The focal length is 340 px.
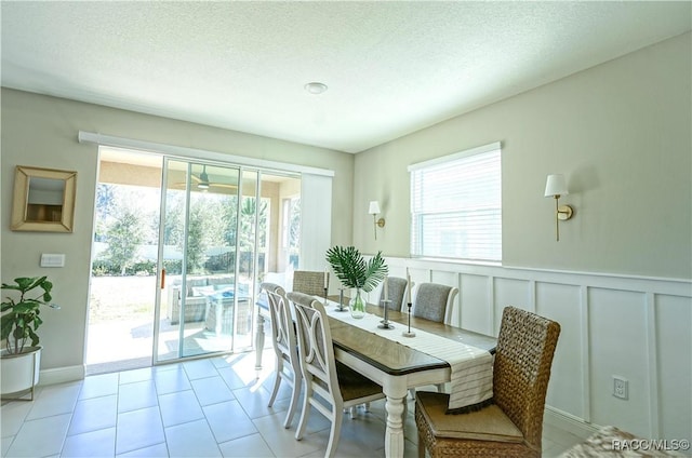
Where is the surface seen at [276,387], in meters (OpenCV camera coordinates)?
(-0.57, 1.30, 2.78)

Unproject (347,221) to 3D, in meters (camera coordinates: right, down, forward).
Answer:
(0.02, -0.11, 5.09)

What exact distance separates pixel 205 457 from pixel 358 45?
285 cm

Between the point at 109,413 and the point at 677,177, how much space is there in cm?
429

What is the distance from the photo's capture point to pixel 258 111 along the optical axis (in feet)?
11.6

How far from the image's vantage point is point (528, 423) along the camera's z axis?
1609 millimetres

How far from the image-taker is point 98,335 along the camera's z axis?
4559mm

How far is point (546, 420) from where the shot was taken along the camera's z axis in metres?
2.66

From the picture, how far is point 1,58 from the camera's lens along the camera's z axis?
8.45 ft

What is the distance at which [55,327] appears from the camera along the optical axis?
3.19m

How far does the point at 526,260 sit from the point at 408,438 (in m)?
1.70

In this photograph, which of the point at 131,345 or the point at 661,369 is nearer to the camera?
the point at 661,369

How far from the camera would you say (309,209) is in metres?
4.74

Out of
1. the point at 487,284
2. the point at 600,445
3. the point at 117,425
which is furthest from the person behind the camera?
the point at 487,284

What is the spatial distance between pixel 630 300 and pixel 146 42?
371 centimetres

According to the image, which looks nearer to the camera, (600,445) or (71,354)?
(600,445)

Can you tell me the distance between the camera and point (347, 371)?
2.41 m

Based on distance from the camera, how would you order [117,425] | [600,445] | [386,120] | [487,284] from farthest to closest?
1. [386,120]
2. [487,284]
3. [117,425]
4. [600,445]

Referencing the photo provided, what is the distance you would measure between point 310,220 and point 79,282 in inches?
103

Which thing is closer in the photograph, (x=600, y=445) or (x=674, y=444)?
(x=600, y=445)

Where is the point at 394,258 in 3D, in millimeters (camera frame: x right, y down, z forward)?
(599, 370, 4223)

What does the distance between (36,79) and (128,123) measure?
0.77 meters

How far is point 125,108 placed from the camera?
3.50 metres
